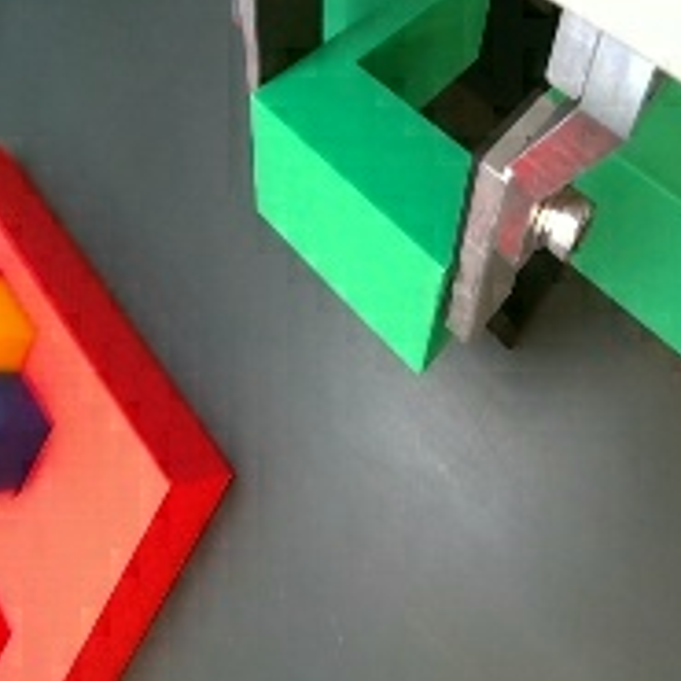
Measured from the camera, is the spot at pixel (196, 495) farther than the spot at pixel (646, 86)?
(A) No (B) Yes
(B) Yes

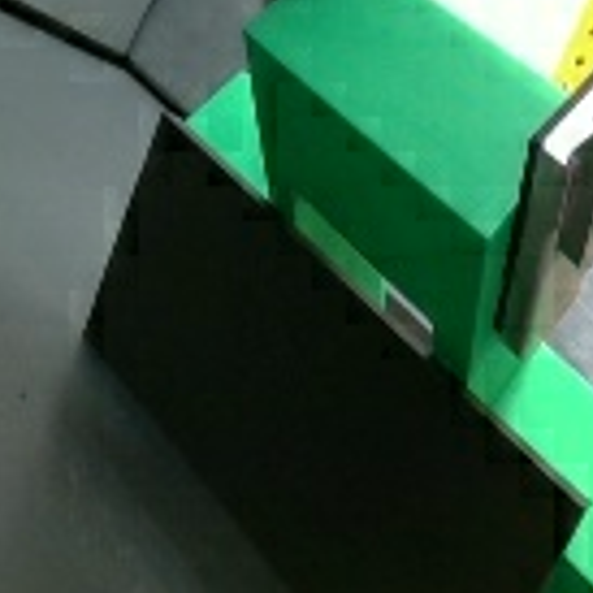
Measured from the camera, is the spot at pixel (404, 499) farther than the spot at pixel (357, 214)?
(A) Yes (B) No
(B) No

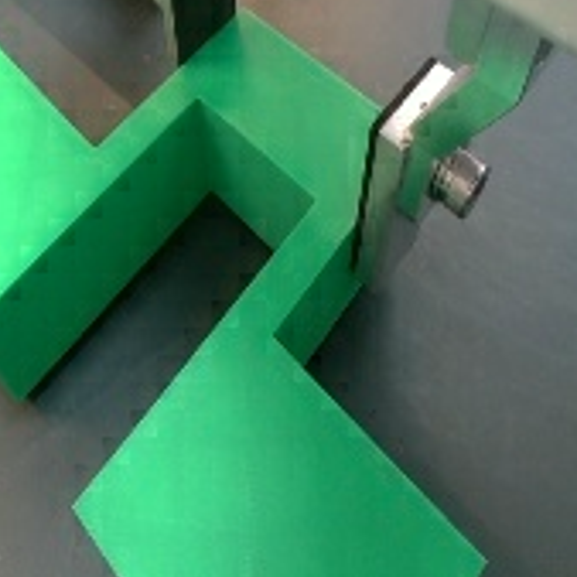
Measured from the camera, is the spot at pixel (285, 394) farther than the spot at pixel (8, 1)?
(A) Yes (B) No
(B) No

